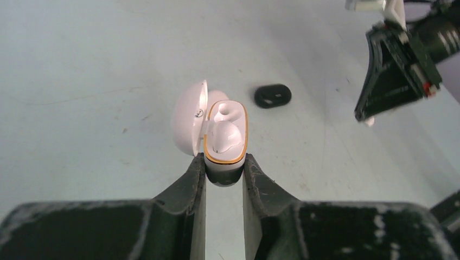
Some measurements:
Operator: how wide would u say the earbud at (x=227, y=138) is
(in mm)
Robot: approx. 14 mm
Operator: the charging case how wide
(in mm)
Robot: approx. 46 mm
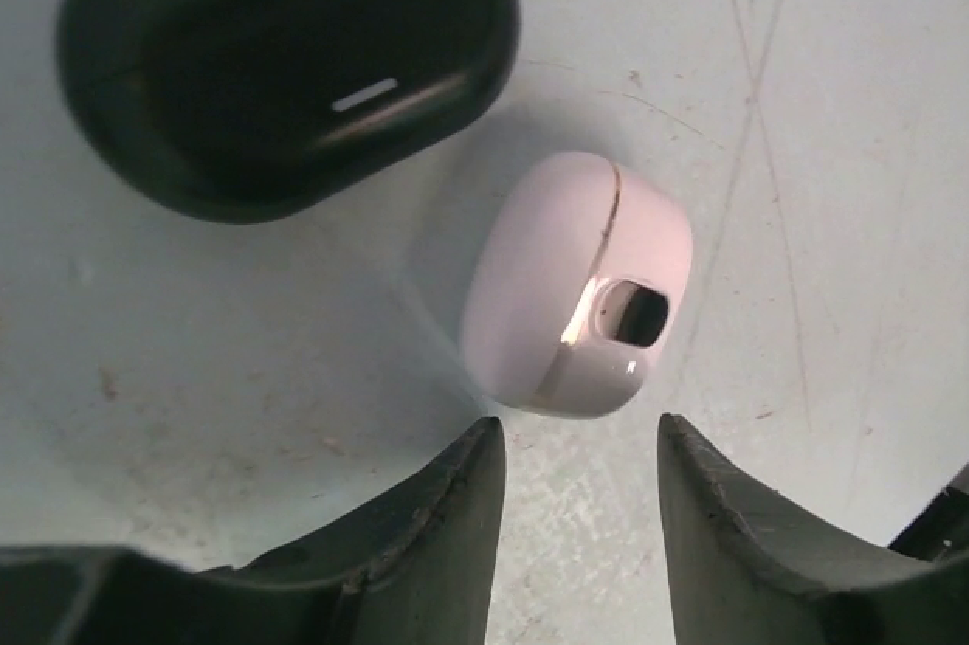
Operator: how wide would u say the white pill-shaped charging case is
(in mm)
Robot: approx. 40 mm
